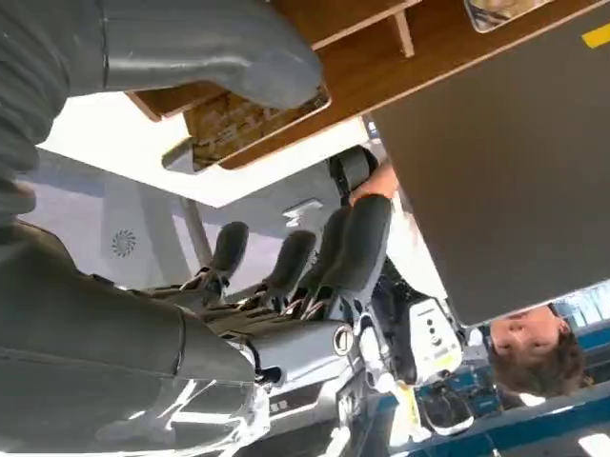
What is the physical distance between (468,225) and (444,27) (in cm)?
11.9

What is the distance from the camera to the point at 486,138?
0.258 metres

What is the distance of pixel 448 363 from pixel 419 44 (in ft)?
6.644

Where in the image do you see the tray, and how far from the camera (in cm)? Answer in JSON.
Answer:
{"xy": [359, 67], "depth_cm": 17.6}

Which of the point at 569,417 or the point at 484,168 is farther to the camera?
the point at 569,417

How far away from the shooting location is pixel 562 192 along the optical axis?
0.763 feet

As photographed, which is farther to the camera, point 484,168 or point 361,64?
point 484,168

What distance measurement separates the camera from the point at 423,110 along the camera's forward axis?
27.9 cm

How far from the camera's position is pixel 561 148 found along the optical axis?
240 mm

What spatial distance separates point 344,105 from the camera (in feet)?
0.575

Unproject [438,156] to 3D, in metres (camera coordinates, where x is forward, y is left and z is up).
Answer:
(0.265, -0.087, 0.047)

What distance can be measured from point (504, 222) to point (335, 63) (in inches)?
5.44

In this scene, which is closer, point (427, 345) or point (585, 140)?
point (585, 140)

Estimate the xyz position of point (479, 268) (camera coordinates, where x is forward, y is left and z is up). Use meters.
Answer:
(0.236, -0.102, -0.023)

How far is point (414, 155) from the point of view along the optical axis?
27.1 cm

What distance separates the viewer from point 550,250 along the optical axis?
0.741ft

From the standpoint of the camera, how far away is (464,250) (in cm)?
24.1
